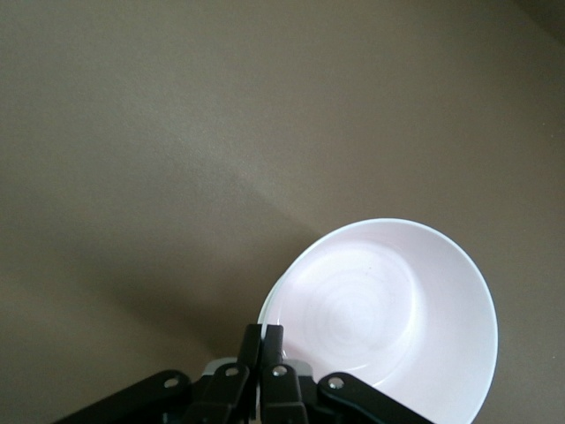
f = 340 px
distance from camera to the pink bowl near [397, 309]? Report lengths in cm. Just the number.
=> 20.3
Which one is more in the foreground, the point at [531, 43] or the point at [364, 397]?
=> point at [364, 397]
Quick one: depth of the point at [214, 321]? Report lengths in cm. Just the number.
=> 24.5
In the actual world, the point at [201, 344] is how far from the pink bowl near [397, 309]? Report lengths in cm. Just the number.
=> 13.8
